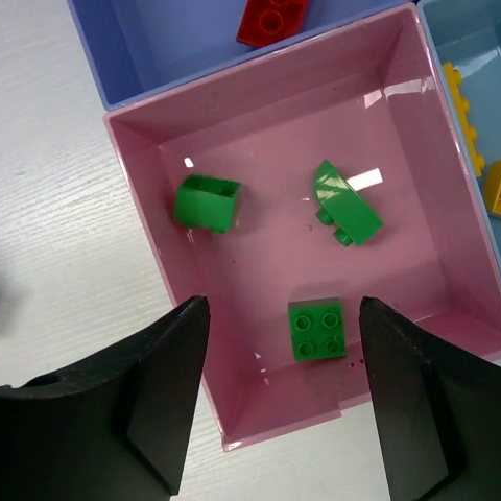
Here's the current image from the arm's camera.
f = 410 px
**Question:** Between the green brick at (317, 320) and the pink container at (352, 96), which is tinier in actual size?
**Answer:** the green brick

**Question:** Please say which way the pink container at (352, 96) must be moved horizontally for it to be centred in this photo.
**Answer:** left

**Question:** Which side of the image would the small red plastic brick at (270, 21) move toward on its way to the pink container at (352, 96), the left or the right?
**Answer:** right

**Question:** Is the small red plastic brick at (270, 21) down or up from the green brick at (317, 320), going by the image?
**Answer:** up

**Question:** Against the green brick at (317, 320), is the pink container at (352, 96) down or up in the picture?
**Answer:** up

